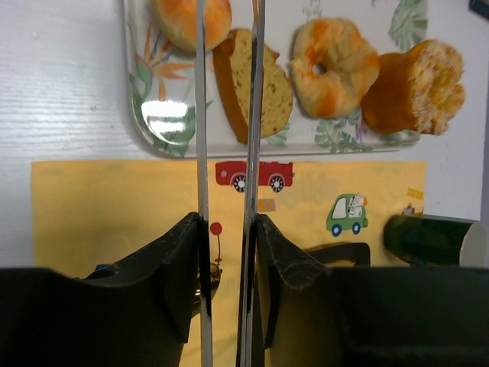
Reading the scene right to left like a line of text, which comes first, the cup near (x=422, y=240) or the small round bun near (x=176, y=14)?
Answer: the cup
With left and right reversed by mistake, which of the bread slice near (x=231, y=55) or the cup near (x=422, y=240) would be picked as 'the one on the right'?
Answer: the bread slice
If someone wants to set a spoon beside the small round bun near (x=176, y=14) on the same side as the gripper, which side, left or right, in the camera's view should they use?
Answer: right
